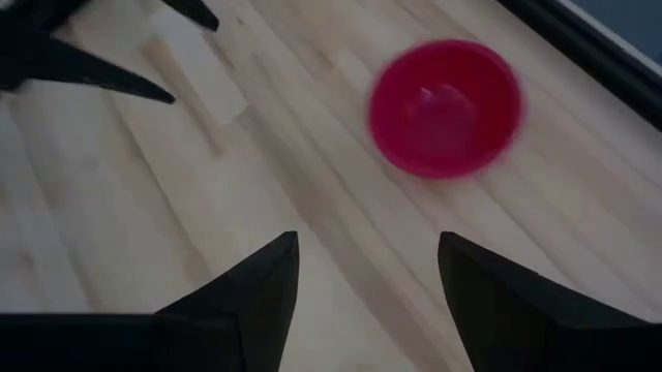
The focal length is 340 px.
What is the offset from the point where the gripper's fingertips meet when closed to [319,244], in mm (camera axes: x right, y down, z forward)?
(-23, 35, 207)

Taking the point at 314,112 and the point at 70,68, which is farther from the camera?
the point at 314,112

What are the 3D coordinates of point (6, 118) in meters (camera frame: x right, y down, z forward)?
(-0.456, -0.097, 0.465)

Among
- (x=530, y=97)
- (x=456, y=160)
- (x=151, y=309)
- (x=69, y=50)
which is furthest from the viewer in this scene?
(x=151, y=309)

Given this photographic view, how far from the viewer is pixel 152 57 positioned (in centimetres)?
42.1

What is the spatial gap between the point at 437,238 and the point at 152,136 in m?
0.337

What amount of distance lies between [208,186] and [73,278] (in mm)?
195

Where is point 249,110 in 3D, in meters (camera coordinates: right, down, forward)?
(-0.091, -0.085, 0.368)

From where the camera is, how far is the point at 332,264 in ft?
1.014

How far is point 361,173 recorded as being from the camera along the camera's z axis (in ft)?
1.051

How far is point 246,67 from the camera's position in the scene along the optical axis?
38.1cm

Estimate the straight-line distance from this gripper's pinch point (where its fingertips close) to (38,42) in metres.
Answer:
0.161

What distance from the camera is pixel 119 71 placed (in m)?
0.159

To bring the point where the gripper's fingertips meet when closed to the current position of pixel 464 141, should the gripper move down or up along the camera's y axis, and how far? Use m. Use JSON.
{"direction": "up", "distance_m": 0.057}

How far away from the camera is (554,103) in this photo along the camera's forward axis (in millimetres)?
289

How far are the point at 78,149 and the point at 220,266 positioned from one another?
0.850 ft

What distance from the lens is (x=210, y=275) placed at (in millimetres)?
338

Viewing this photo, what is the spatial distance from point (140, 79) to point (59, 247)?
349 millimetres

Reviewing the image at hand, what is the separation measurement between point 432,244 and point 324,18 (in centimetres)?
26.7

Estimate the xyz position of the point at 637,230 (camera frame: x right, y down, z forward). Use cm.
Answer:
(23.5, 3.3, 25.5)

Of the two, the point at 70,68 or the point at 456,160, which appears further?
the point at 456,160

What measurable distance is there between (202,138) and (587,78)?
37.9cm

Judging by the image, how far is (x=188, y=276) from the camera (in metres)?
0.344

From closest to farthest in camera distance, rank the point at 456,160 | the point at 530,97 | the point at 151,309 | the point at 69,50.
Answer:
the point at 69,50, the point at 456,160, the point at 530,97, the point at 151,309

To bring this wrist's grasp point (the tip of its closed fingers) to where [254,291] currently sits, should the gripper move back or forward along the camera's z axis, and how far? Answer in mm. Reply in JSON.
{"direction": "back", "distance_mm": 44}

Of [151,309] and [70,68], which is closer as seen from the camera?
[70,68]

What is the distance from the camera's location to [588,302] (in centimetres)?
6.3
